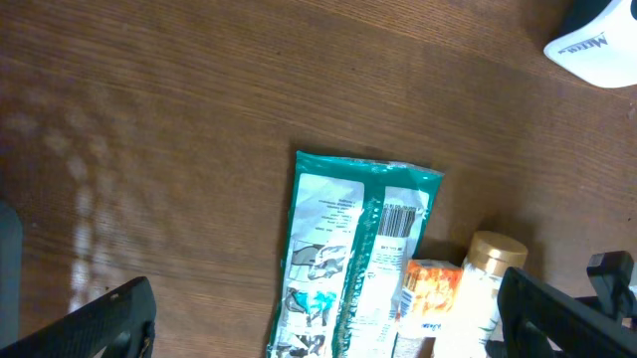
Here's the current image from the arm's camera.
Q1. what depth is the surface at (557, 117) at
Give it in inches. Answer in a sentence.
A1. Seen from the camera, the surface at (557, 117) lies at a depth of 12.7 in.

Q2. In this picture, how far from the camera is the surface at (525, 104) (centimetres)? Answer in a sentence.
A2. The camera is separated from the surface at (525, 104) by 31.6 cm.

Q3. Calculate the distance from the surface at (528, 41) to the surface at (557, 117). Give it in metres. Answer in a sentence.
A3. The Euclidean distance from the surface at (528, 41) to the surface at (557, 117) measures 0.083 m.

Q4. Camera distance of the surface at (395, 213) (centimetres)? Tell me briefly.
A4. The surface at (395, 213) is at a depth of 30.2 cm.

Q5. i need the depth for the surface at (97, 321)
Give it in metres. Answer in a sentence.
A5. In this image, the depth of the surface at (97, 321) is roughly 0.072 m.

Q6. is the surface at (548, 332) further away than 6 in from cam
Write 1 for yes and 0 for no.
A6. 0

